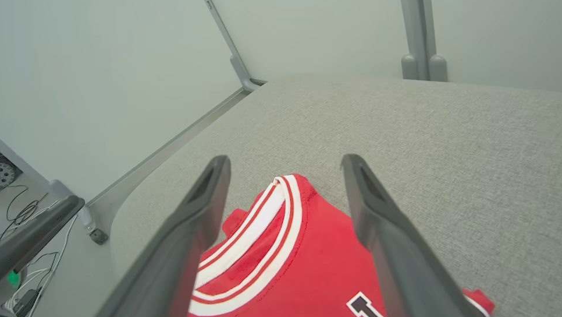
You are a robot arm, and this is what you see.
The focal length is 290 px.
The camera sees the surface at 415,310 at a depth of 2.5 in.
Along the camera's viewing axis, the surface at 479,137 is 10.9 in out.
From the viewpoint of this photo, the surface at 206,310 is 9.5 in away.
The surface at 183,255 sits 2.8 in from the camera.
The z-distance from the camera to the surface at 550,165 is 9.0 in.
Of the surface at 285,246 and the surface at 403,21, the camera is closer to the surface at 285,246.
